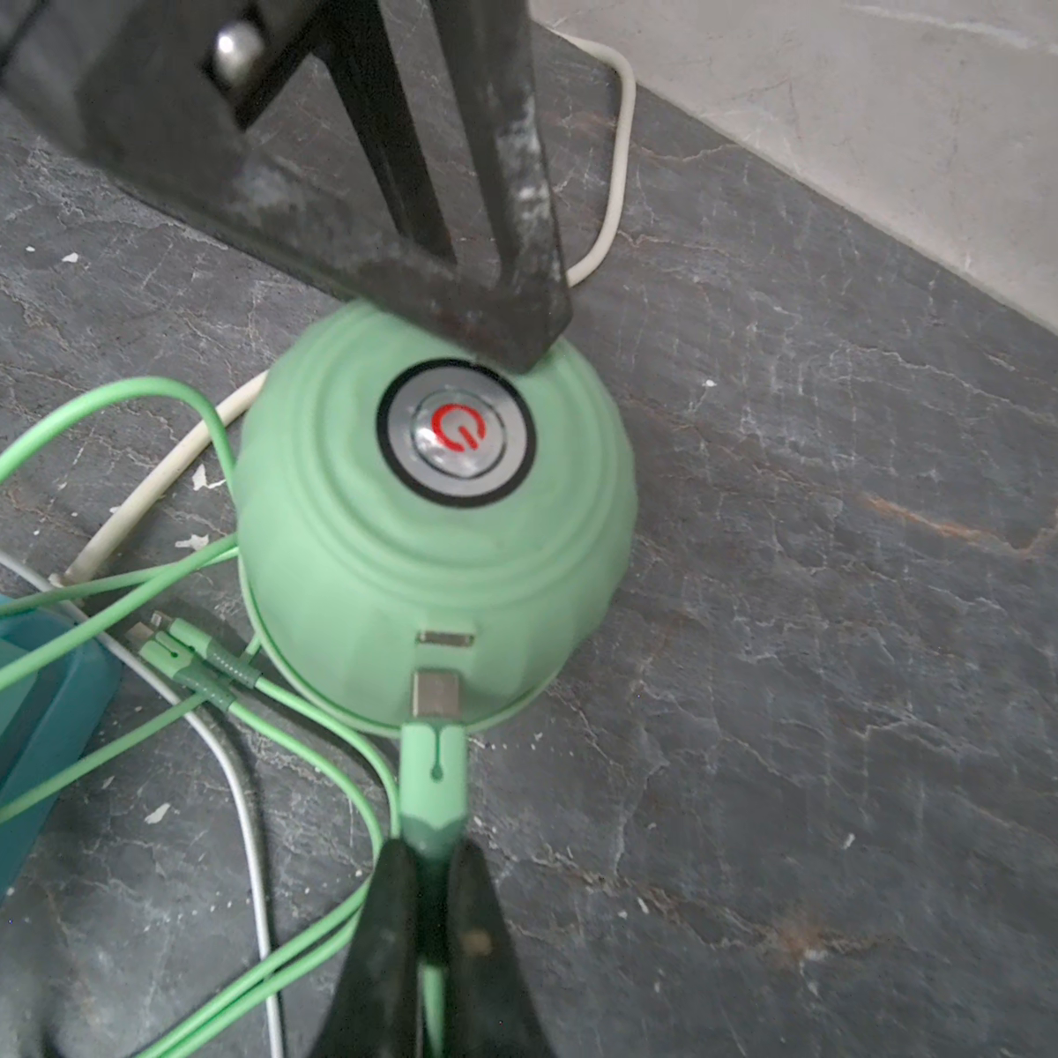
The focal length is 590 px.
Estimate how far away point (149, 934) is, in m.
0.164
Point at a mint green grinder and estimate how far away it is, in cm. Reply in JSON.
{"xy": [434, 487], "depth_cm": 10.0}
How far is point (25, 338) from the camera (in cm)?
22.6
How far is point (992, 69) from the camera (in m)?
0.287
